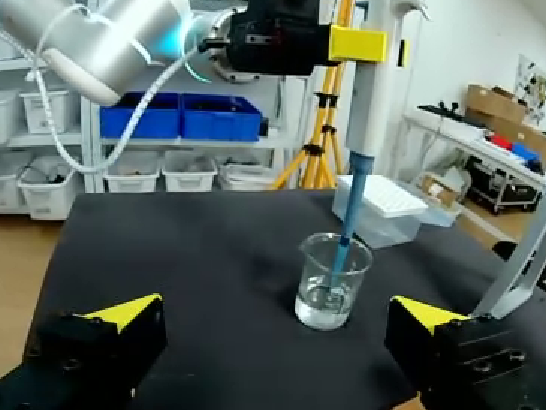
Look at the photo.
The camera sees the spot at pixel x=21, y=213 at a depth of 1.407 m.
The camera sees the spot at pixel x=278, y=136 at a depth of 1.821 m.
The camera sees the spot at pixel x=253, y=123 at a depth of 1.624 m.
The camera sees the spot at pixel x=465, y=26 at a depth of 2.388 m.
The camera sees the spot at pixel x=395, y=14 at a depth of 0.177 m.
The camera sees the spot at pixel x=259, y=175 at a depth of 1.902 m.
